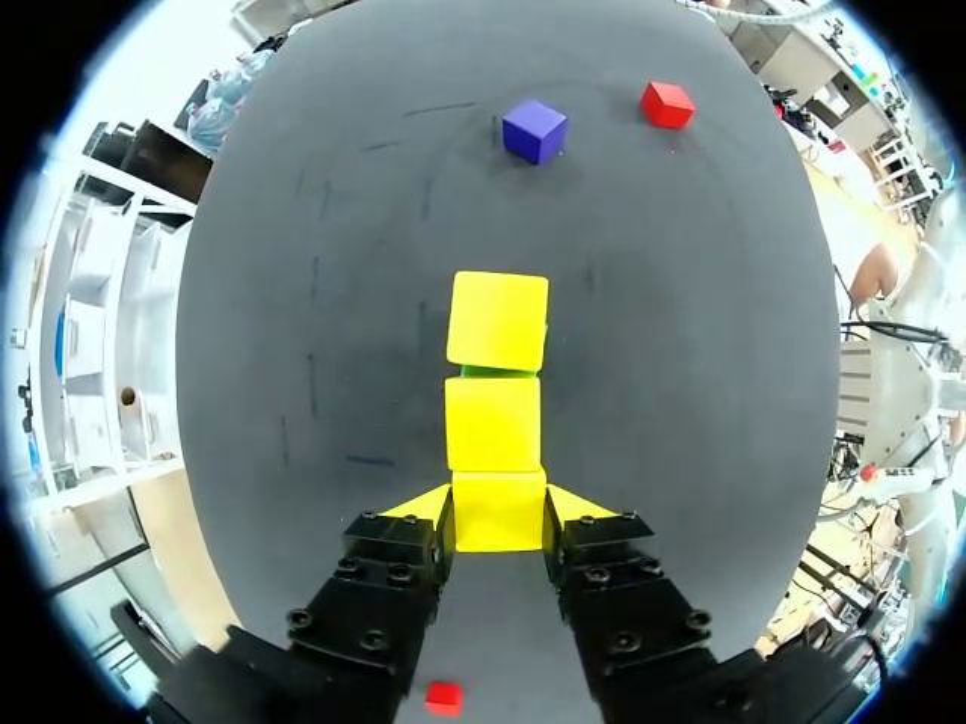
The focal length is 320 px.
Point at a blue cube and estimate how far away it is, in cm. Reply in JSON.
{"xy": [535, 128], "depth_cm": 15.3}
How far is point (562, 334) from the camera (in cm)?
18.5
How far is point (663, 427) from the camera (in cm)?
18.1
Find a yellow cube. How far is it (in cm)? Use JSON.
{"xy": [498, 312], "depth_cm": 9.8}
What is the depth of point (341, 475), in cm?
19.4
